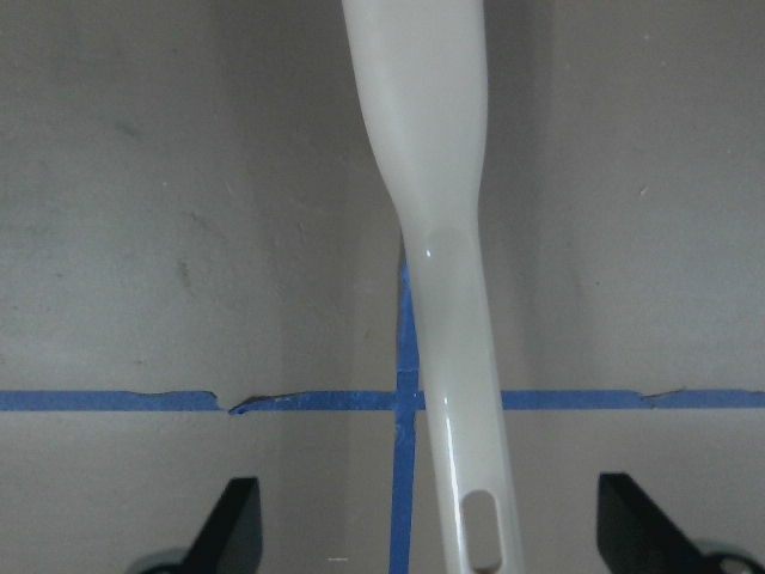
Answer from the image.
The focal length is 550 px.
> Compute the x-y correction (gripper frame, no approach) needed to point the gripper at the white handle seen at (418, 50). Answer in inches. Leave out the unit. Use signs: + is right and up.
[-0.1, 5.0]
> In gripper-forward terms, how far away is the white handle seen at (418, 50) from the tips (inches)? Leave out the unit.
0.4
